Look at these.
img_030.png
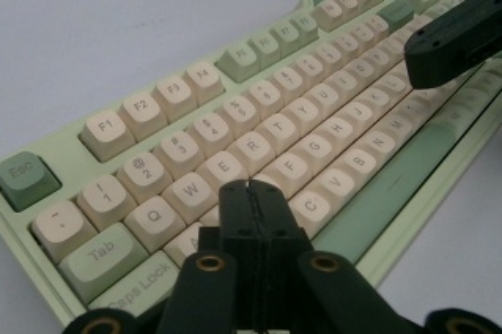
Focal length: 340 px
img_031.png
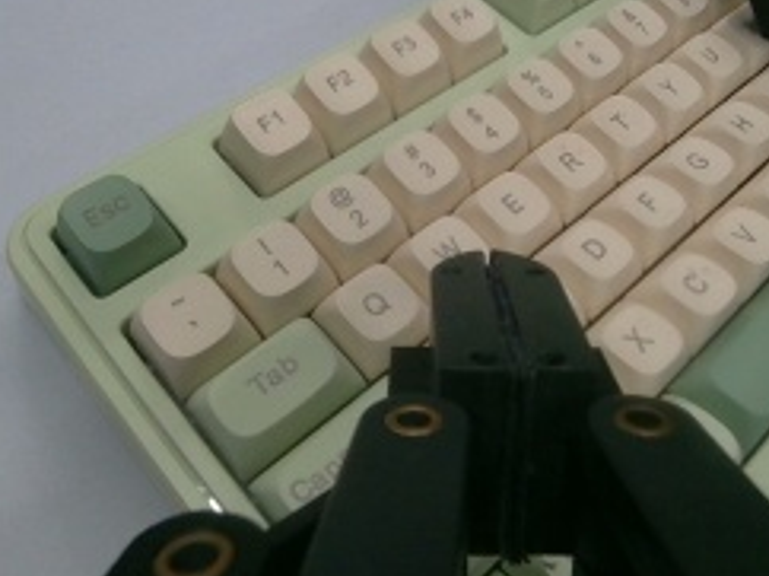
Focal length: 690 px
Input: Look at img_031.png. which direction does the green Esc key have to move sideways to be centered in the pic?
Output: right
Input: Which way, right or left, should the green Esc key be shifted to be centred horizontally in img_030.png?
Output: right
